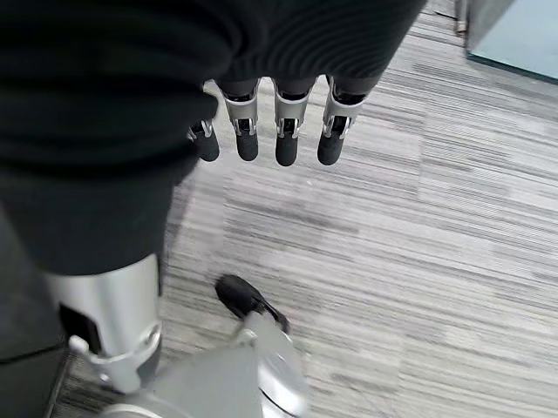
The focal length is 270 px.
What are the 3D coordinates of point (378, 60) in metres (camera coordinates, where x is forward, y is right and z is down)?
(0.081, 0.033, -0.047)

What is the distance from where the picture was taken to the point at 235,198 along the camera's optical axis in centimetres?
66.8

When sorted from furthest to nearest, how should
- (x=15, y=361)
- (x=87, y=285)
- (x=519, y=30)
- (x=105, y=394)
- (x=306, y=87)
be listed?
(x=519, y=30) → (x=105, y=394) → (x=15, y=361) → (x=306, y=87) → (x=87, y=285)

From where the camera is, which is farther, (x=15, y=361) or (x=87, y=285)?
(x=15, y=361)

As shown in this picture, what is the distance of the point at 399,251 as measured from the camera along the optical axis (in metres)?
0.634

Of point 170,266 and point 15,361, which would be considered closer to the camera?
point 15,361

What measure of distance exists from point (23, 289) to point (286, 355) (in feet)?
1.006

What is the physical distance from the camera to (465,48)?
2.562 ft

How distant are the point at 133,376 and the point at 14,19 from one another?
9.2cm

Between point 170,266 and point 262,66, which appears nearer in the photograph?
point 262,66

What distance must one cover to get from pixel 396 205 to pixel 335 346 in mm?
354

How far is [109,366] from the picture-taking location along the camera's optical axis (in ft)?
0.258

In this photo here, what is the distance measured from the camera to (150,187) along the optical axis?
0.066m

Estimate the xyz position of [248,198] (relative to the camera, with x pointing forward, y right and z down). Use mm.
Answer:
(668, -43, -55)

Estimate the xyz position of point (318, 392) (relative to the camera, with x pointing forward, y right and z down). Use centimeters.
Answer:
(55.8, 10.5, 34.4)

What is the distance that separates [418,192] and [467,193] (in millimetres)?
118

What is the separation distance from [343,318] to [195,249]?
1.184ft

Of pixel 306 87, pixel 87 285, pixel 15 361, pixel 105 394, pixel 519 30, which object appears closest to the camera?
pixel 87 285

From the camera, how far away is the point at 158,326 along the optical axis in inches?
3.49

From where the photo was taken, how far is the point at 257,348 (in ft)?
1.099

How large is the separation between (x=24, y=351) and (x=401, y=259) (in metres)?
0.660

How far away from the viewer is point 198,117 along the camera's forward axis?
0.069 metres

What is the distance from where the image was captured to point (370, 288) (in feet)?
2.006
